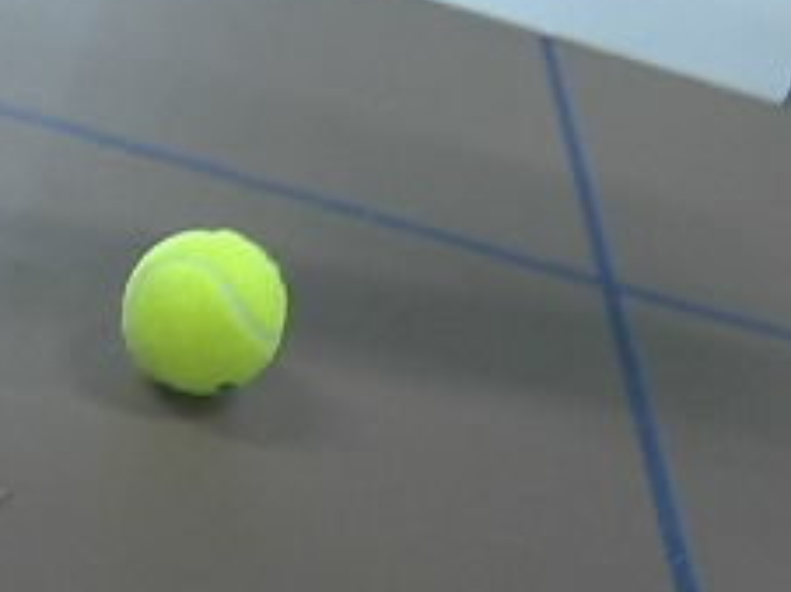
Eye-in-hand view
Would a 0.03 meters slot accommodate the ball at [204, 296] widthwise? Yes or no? no
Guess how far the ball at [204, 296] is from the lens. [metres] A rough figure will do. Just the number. 0.65
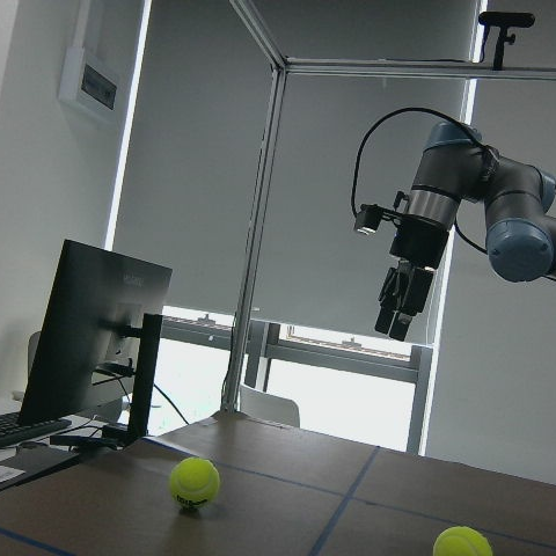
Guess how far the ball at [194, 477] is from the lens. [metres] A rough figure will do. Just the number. 0.72
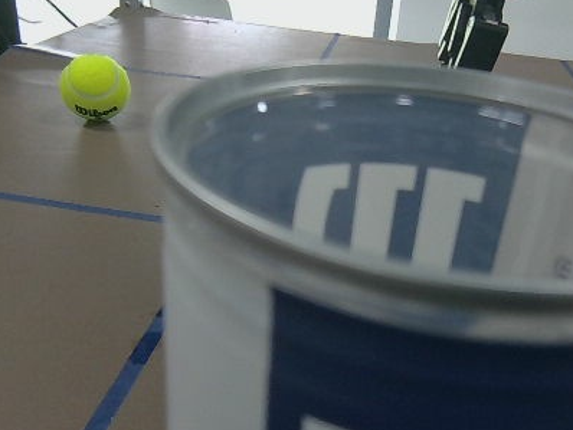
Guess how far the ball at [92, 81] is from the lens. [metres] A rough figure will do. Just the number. 0.66
